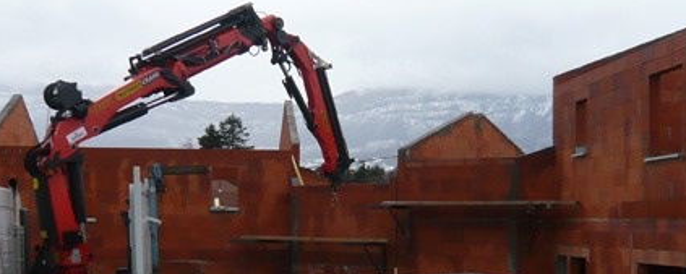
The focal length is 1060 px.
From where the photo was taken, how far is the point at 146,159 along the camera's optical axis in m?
19.8

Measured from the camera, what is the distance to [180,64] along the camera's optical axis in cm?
1556

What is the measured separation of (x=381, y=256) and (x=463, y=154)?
7.18 m

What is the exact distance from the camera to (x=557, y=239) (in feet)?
57.0

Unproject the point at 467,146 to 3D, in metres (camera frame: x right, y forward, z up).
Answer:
(3.03, 25.70, -0.24)

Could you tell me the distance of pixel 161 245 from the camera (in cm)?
1981

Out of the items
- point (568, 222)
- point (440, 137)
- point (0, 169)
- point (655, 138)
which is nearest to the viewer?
point (655, 138)

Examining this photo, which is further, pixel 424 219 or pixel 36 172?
pixel 424 219

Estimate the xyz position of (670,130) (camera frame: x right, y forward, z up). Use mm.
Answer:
(4630, 14908, 92)

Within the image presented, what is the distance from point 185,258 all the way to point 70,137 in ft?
18.6

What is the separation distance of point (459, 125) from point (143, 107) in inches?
451

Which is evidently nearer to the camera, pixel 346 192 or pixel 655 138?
pixel 655 138

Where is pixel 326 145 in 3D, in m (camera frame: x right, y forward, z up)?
(-0.25, 16.78, -0.13)

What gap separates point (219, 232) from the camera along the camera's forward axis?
65.7 ft

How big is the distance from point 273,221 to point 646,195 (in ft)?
26.7

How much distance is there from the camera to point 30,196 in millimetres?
19588

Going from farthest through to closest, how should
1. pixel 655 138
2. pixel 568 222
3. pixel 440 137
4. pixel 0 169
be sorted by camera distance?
pixel 440 137 → pixel 0 169 → pixel 568 222 → pixel 655 138

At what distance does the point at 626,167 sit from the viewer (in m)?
14.8

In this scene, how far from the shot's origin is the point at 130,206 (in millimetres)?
13438

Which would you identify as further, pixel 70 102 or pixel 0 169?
pixel 0 169

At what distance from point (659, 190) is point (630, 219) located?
1013mm

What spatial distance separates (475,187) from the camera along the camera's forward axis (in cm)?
1782

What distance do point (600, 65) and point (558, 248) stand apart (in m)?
3.23
